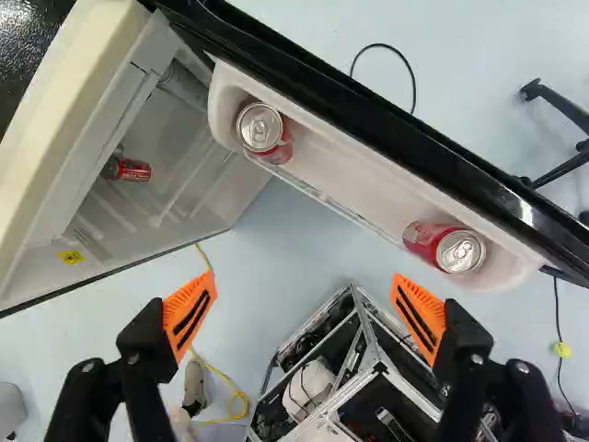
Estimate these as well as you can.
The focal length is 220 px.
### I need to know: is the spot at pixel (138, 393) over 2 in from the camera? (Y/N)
Y.

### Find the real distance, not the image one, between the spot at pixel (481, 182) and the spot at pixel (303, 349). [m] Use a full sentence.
The 3D distance between the spot at pixel (481, 182) and the spot at pixel (303, 349) comes to 0.969 m.

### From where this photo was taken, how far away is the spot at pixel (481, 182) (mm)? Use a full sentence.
The estimated depth of the spot at pixel (481, 182) from the camera is 170 mm.

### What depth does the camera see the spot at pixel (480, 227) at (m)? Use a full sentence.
The spot at pixel (480, 227) appears at a camera distance of 0.205 m.

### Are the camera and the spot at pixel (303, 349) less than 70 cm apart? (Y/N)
N.

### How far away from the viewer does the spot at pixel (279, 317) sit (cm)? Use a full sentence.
The distance from the camera to the spot at pixel (279, 317) is 106.5 cm.

